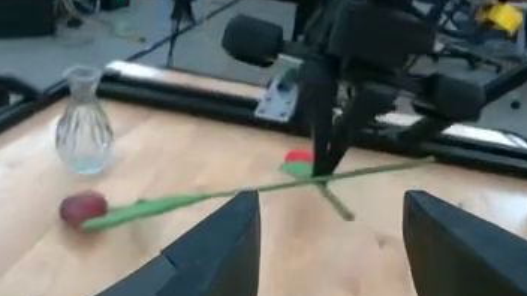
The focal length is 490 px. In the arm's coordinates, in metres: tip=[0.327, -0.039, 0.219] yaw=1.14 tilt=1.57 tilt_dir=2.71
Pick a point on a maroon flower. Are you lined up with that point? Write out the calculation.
Maroon flower: at (81, 210)
Going straight down, the gripper lands: below the image
Error right in the image ~ -0.169 m
Error up in the image ~ 0.290 m
Image right, in the arm's axes = (cos(yaw), sin(yaw)) = (cos(1.14), sin(1.14)) = (0.418, 0.909)
Image up, in the arm's axes = (-sin(yaw), cos(yaw)) = (-0.909, 0.418)
Move = error right * image right + error up * image up = -0.169 * (0.418, 0.909) + 0.290 * (-0.909, 0.418) = (-0.334, -0.032) m
Target = tip + move = (0.327, -0.039) + (-0.334, -0.032) = (-0.007, -0.071) m
Distance to move = sqrt((-0.334)**2 + (-0.032)**2) = 0.336 m
Lined up (within 0.02 m)? 0.336 >= 0.02, so no
